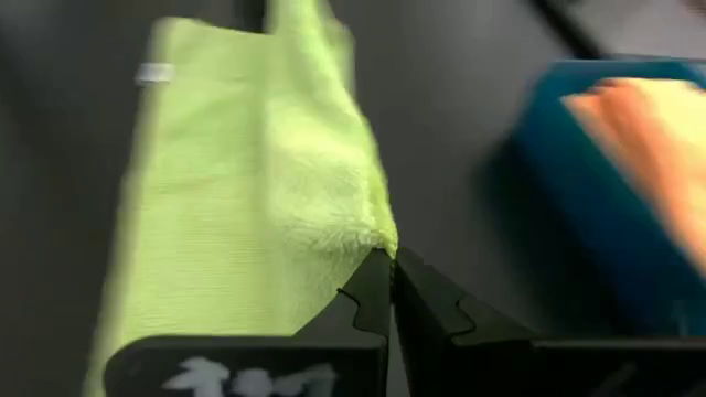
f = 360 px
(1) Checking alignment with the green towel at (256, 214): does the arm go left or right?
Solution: left
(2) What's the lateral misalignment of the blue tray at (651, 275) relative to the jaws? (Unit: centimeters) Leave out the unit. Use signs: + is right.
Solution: 16.9
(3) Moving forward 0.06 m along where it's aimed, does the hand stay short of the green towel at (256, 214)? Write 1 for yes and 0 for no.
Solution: 1
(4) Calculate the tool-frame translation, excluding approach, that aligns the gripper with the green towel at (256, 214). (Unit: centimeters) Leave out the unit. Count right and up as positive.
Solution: [-7.3, -3.2]
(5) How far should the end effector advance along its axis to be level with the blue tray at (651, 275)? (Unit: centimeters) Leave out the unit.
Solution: 8.9
